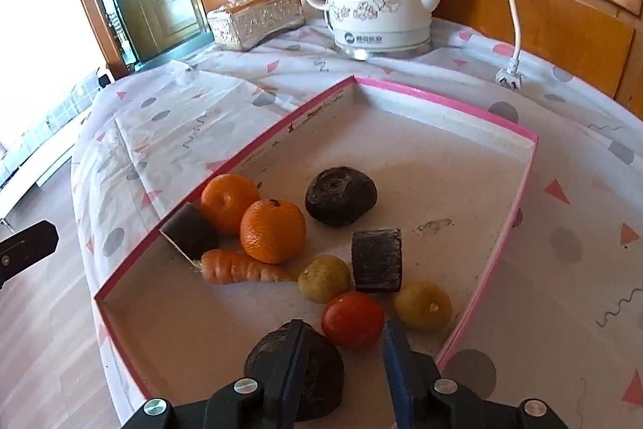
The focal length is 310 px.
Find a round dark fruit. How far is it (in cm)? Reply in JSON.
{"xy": [341, 194], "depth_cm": 18.2}
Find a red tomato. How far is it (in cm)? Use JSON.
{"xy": [352, 320], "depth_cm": 13.9}
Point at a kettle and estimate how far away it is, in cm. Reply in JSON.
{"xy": [380, 4], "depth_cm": 29.5}
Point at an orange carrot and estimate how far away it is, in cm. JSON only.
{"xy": [223, 266], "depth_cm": 16.9}
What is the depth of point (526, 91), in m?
0.295
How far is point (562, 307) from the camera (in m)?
0.154
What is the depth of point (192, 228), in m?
0.173
